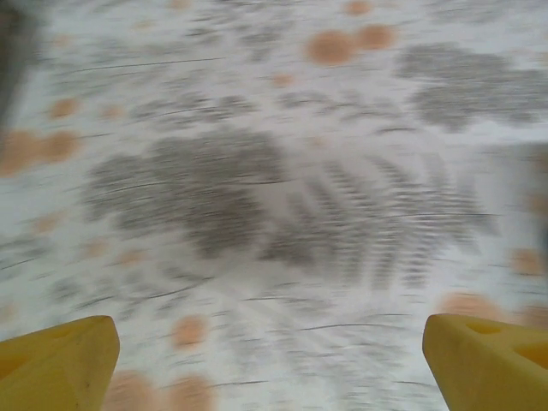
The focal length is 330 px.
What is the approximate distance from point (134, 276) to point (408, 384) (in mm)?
188

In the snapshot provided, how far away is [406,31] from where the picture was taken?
11.38 inches

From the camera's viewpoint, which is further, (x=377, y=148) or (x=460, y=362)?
(x=377, y=148)

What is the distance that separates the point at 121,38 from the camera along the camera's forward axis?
312 millimetres

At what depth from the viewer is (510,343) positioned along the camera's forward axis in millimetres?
71

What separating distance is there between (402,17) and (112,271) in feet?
1.044

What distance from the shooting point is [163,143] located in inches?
10.48

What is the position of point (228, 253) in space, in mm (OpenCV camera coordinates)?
(-34, 33, 230)

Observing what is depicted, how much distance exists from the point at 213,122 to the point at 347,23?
152 mm

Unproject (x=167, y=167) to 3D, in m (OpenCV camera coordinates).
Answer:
(-0.085, -0.030, 0.258)

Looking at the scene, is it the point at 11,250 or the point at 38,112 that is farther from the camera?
the point at 38,112

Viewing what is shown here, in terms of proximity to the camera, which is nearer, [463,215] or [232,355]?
[232,355]

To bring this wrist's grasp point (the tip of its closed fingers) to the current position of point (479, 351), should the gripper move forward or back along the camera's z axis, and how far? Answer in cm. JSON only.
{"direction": "back", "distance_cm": 1.7}

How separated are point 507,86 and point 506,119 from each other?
0.103 feet

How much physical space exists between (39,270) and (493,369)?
272 mm

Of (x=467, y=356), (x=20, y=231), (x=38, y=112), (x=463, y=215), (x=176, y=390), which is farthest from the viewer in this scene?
(x=38, y=112)

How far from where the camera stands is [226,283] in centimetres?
22.3

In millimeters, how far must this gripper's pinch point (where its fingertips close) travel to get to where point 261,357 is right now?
126

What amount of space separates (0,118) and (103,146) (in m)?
0.107

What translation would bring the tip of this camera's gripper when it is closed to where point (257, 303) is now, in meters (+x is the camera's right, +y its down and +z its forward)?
(-0.015, 0.029, 0.123)

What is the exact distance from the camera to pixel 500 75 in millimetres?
265

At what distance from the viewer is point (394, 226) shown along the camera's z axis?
228 millimetres

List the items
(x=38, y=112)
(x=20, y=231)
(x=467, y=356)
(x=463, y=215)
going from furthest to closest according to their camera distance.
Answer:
(x=38, y=112), (x=20, y=231), (x=463, y=215), (x=467, y=356)

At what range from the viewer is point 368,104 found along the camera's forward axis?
265 millimetres

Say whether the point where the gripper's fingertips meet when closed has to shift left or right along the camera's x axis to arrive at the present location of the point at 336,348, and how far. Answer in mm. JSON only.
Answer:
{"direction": "right", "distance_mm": 35}

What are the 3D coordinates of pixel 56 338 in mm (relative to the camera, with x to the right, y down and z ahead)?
(-51, 31, 76)

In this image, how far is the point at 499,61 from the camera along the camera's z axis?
27.0 centimetres
